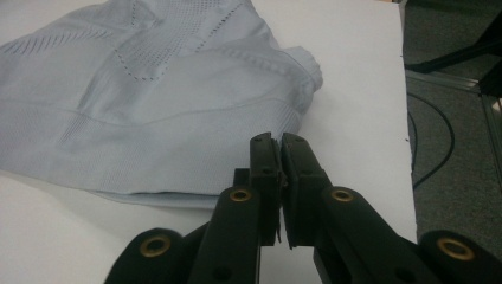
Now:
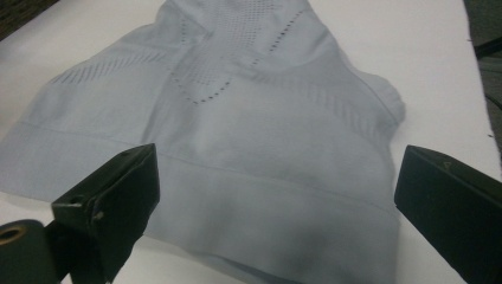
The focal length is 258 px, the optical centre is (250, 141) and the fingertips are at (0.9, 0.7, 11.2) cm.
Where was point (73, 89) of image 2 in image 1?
[17, 59]
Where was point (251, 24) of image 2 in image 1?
[199, 15]
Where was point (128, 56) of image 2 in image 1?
[75, 32]
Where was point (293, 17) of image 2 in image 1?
[234, 7]
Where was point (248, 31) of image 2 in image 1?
[195, 21]
